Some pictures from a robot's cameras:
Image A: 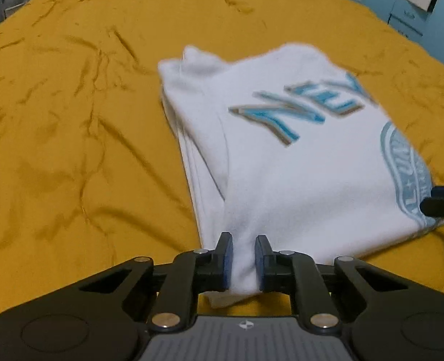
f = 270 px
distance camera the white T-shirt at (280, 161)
Depth: 19.0 cm.
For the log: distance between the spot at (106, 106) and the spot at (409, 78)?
The distance is about 53.7 cm.
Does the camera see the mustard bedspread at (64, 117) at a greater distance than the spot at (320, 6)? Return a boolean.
false
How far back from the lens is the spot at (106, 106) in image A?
Maybe 28.1 cm.
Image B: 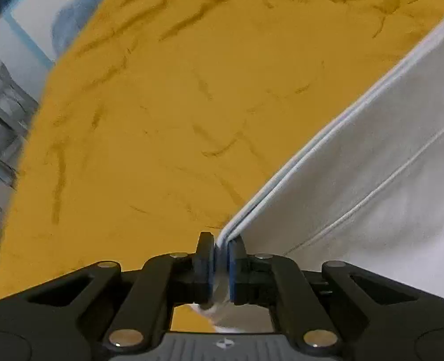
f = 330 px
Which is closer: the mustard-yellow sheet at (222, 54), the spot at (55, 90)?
It's the mustard-yellow sheet at (222, 54).
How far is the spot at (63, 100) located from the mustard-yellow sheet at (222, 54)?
Just about 46.9 cm.
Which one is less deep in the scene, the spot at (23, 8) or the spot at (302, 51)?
The spot at (302, 51) is closer.
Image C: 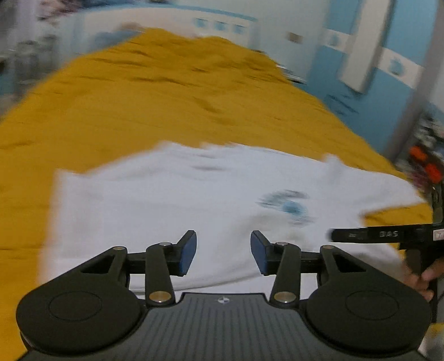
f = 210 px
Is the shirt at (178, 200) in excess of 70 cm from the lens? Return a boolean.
false
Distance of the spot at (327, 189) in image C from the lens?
Maybe 41.3 cm.
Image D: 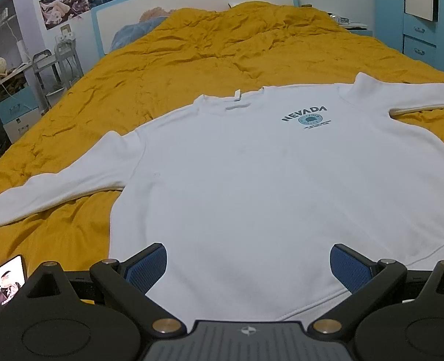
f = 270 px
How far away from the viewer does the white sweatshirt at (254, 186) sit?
31.2 cm, roughly.
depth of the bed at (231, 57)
97.3 cm.
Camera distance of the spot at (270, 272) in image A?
It's about 9.8 cm away.
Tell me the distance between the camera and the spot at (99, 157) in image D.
Its depth is about 47.6 cm.
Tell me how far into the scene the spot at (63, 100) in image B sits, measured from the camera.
The depth is 72.4 cm.
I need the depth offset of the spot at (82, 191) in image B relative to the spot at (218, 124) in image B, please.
Roughly 9.6 cm farther from the camera.
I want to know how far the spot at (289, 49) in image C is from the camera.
Depth: 175.7 cm.
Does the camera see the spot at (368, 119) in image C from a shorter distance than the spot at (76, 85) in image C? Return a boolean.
false
